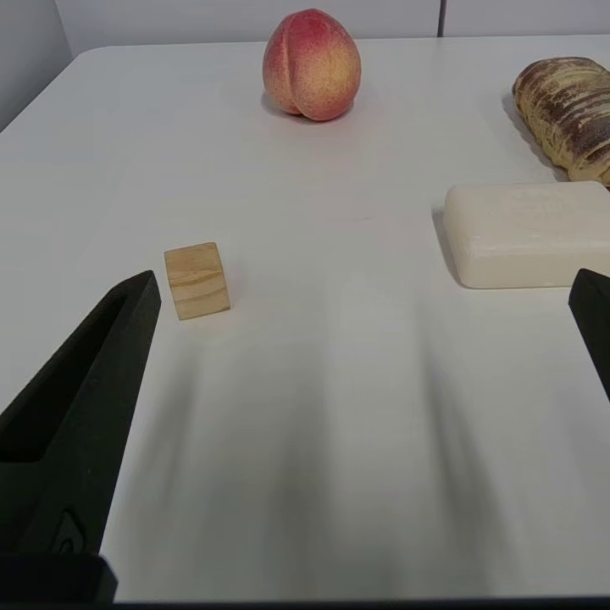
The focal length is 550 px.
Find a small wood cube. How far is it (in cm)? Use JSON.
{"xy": [197, 280], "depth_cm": 24.7}
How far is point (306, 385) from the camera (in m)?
0.230
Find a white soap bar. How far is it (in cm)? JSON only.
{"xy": [538, 234], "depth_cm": 26.1}
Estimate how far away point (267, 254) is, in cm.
29.8
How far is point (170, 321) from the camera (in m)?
0.260
